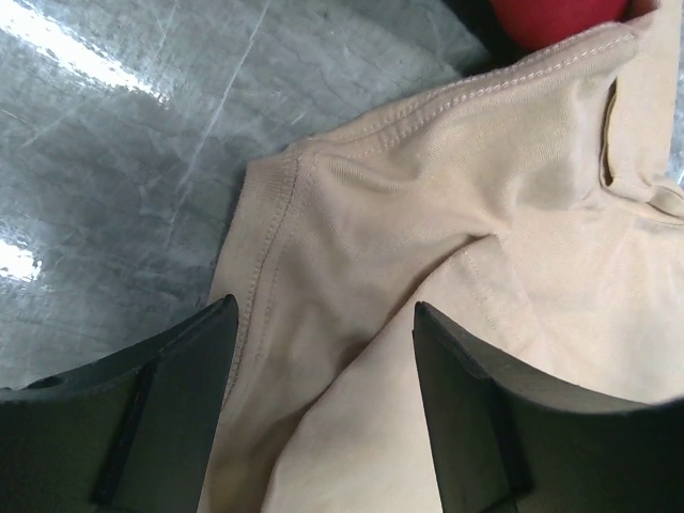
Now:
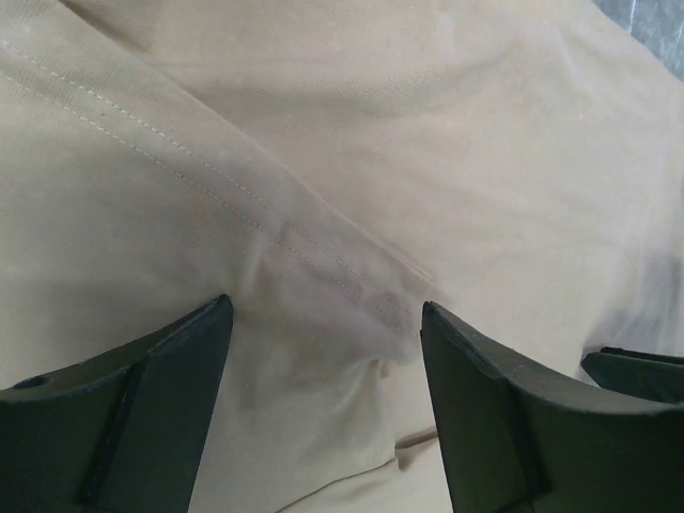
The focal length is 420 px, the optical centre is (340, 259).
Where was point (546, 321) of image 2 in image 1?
hidden
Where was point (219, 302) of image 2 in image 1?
on the gripper
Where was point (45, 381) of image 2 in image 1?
on the gripper
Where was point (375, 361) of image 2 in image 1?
hidden
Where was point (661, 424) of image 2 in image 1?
on the gripper
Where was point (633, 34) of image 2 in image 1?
out of view
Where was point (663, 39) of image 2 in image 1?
out of view
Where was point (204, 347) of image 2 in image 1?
on the gripper
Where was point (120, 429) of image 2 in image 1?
on the gripper
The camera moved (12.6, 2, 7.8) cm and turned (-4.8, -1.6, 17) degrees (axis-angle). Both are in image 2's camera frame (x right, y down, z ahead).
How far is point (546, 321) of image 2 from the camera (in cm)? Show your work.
In image 1: hidden, so can't triangulate
Depth ≈ 26.4 cm
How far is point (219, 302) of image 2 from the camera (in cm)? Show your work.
In image 1: it moves with the camera, so can't triangulate
Depth ≈ 14.0 cm
